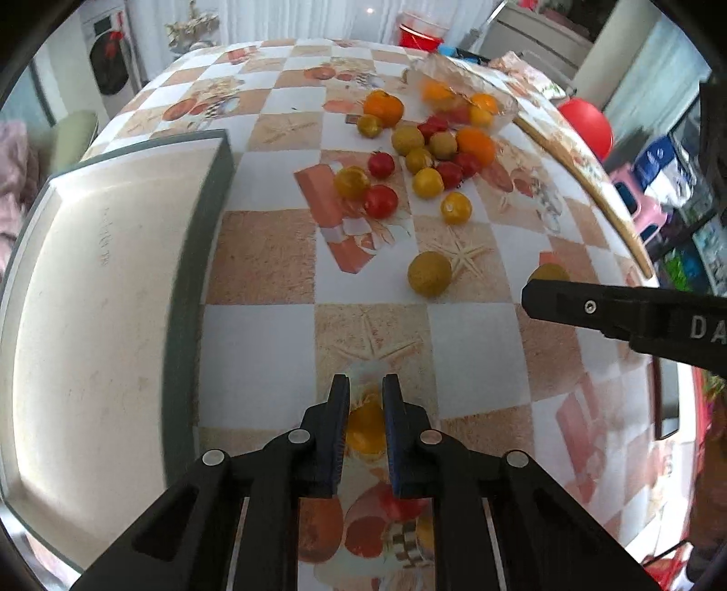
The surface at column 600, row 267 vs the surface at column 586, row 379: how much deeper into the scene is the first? 48 mm
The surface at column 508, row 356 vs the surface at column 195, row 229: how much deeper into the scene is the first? 35 mm
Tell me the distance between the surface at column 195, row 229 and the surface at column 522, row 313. 205 mm
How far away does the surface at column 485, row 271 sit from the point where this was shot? 176 mm
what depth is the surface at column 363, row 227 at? 173 mm
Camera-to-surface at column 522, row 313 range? 170 mm
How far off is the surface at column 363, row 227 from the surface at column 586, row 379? 200 mm
